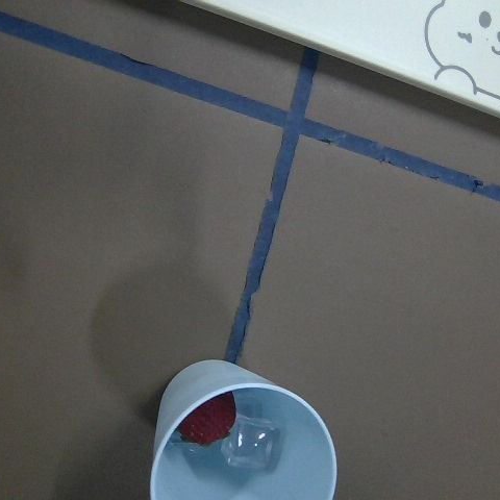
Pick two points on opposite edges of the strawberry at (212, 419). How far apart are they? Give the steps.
True span: about 3.1 cm
Opposite edges: (182, 435), (236, 408)
Span in the image = sqrt((236 - 182)^2 + (435 - 408)^2) = 60 px
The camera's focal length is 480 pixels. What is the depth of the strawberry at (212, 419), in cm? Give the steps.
Depth = focal length * true span / span in the image = 480 * 3.1 / 60 = 24.8 cm
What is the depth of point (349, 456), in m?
0.29
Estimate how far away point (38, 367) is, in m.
0.26
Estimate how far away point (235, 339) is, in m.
0.28
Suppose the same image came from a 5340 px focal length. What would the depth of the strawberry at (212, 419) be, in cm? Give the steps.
Depth = focal length * true span / span in the image = 5340 * 3.1 / 60 = 275.9 cm
